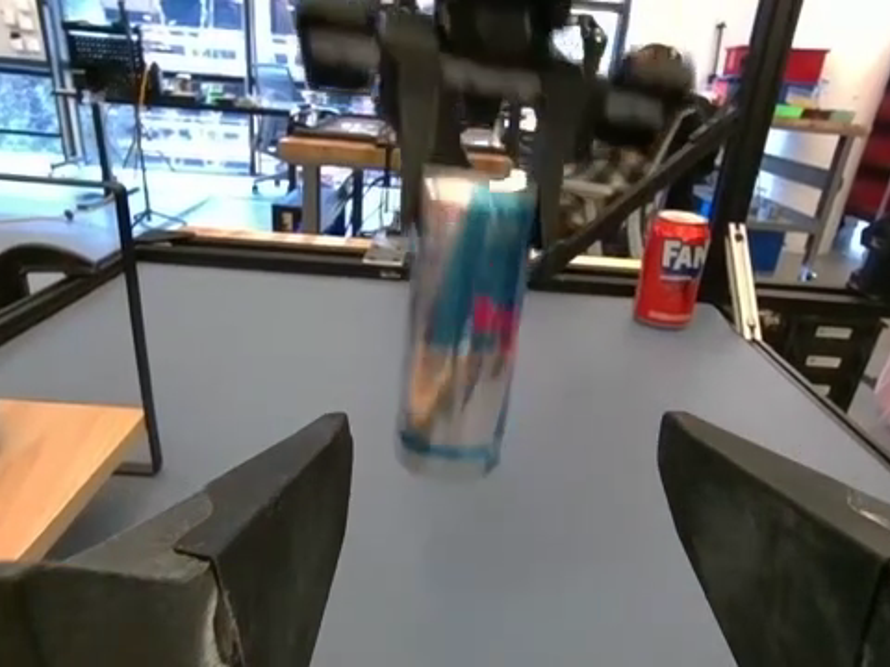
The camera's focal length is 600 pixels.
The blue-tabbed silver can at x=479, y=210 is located 16.3 cm from the end effector's fingertips.
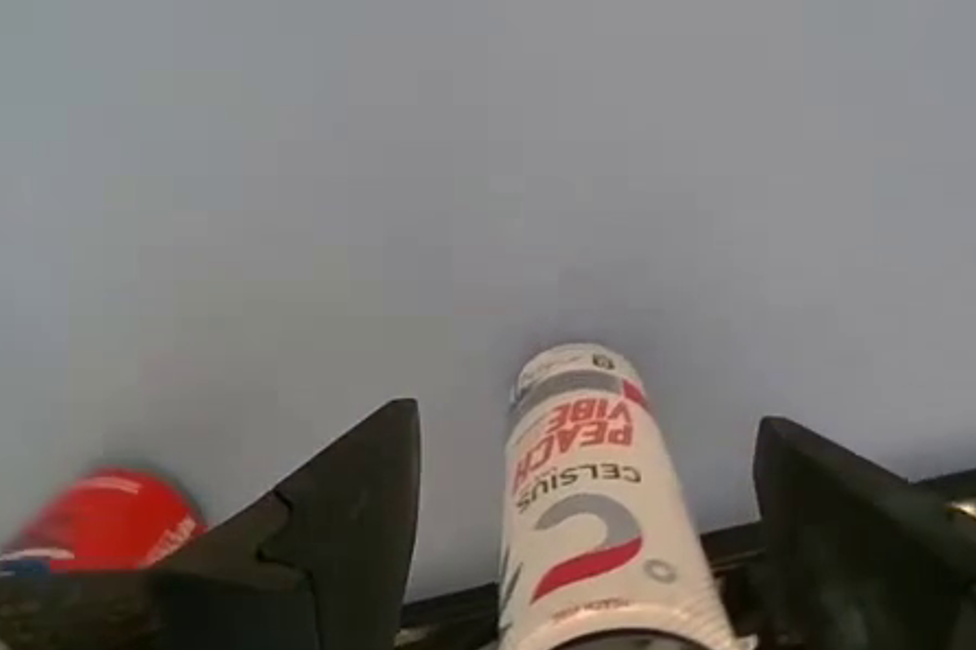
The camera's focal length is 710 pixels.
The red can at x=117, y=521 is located 22.8 cm from the end effector's fingertips.
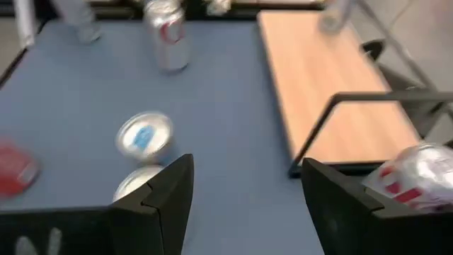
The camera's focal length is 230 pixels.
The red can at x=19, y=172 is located 35.2 cm from the end effector's fingertips.
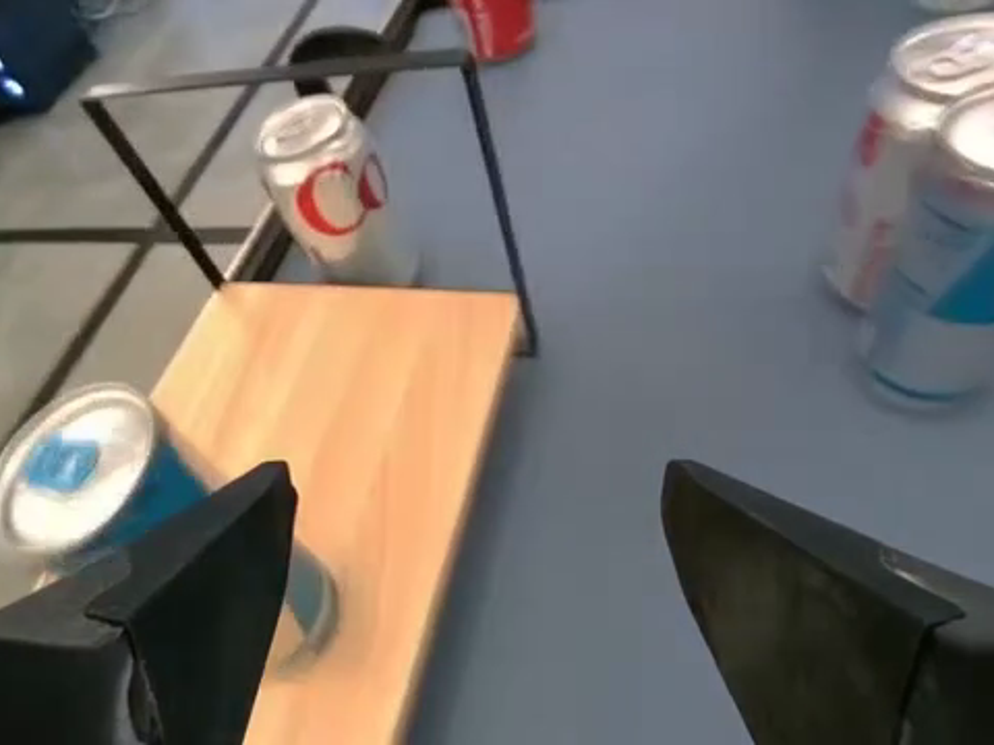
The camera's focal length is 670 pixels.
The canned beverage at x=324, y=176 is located 28.7 cm from the end effector's fingertips.
